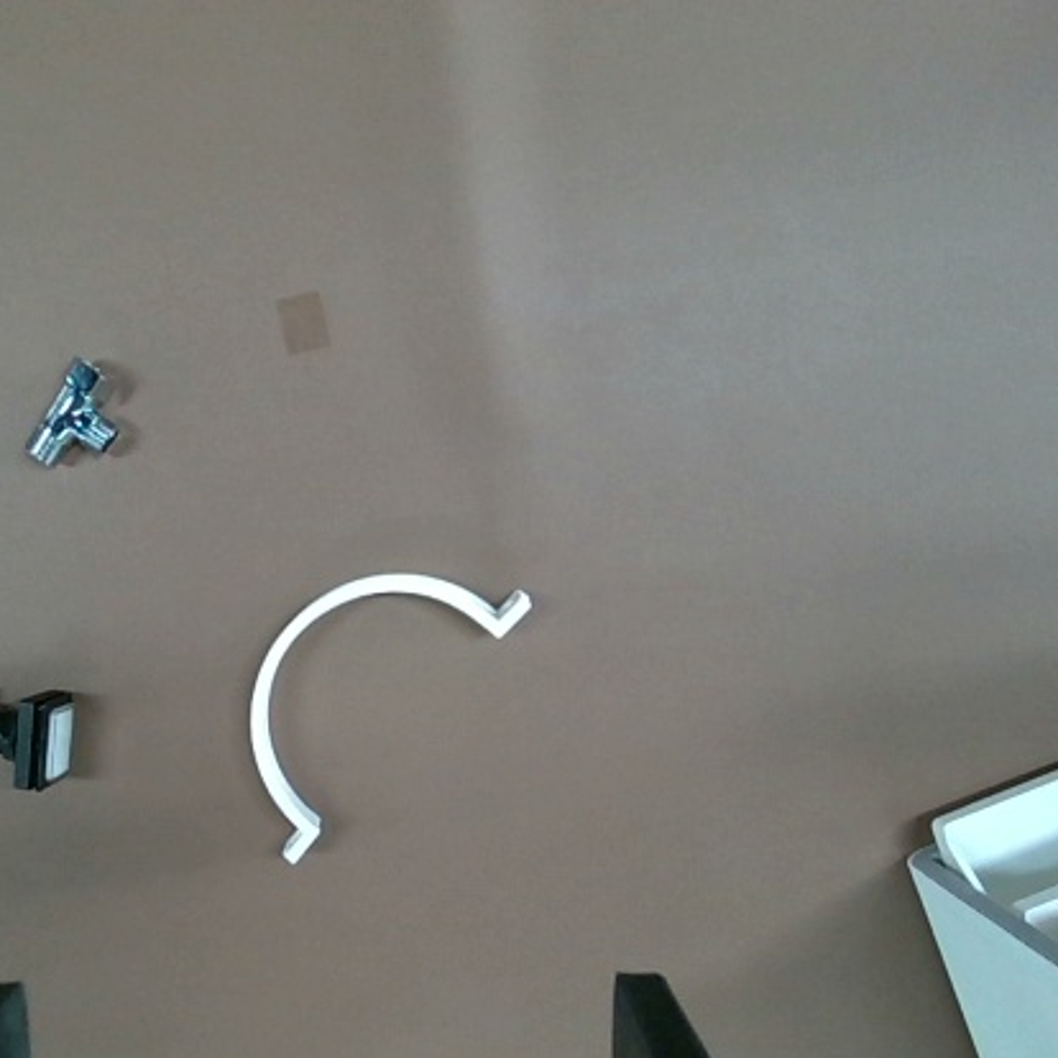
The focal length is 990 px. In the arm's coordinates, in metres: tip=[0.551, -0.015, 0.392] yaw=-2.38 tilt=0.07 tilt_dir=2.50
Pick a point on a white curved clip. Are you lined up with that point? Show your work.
White curved clip: pixel (384, 586)
Where the gripper would land: (362, 622)
Error right in the image ≈ 0.013 m
Error up in the image ≈ 0.021 m
Image right, in the arm's axes = (cos(yaw), sin(yaw)) = (cos(-2.38), sin(-2.38)) = (-0.724, -0.690)
Image up, in the arm's axes = (-sin(yaw), cos(yaw)) = (0.690, -0.724)
Move = error right × image right + error up × image up = 0.013 × (-0.724, -0.690) + 0.021 × (0.690, -0.724) = (0.005, -0.024) m
Goal = tip + move = (0.551, -0.015) + (0.005, -0.024) = (0.556, -0.039) m
Distance to move = √(0.005² + (-0.024)²) = 0.025 m
Lined up (within 0.02 m)? 0.025 ≥ 0.02, so no
